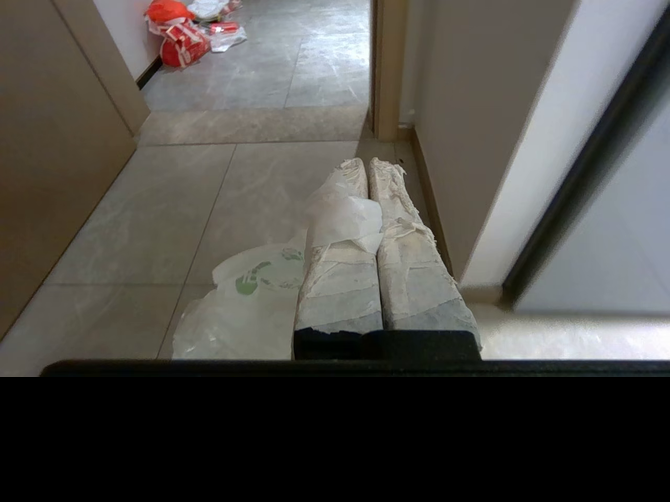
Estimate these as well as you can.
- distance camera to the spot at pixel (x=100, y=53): 120.3 centimetres
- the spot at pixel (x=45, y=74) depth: 95.6 centimetres
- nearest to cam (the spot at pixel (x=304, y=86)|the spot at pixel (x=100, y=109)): the spot at pixel (x=100, y=109)
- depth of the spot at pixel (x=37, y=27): 94.1 centimetres
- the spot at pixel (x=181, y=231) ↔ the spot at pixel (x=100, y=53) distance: 73.9 centimetres
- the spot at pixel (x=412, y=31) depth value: 101.4 centimetres
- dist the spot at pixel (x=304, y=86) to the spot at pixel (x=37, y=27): 96.6 centimetres
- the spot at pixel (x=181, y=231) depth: 103.9 centimetres
